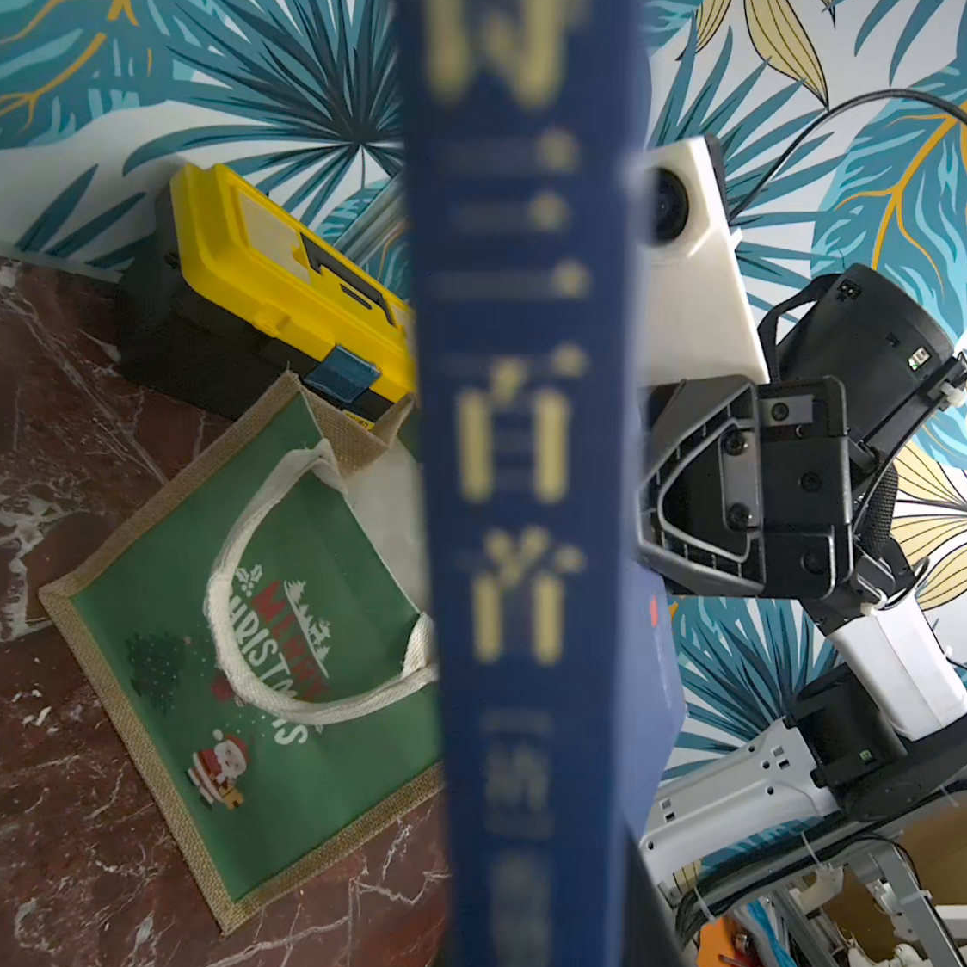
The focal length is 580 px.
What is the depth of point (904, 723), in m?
0.41
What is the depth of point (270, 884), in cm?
38.1
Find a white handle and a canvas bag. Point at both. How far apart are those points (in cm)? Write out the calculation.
White handle: pixel (345, 707), depth ≈ 34.2 cm
Canvas bag: pixel (276, 538), depth ≈ 37.1 cm
Gap in the image plane ≈ 10.6 cm
Depth gap = 37.1 − 34.2 = 2.9 cm
Straight-line distance = √(gap in the image plane² + depth gap²) = √(10.6² + 2.9²) = 11.0 cm
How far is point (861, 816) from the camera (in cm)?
43.6
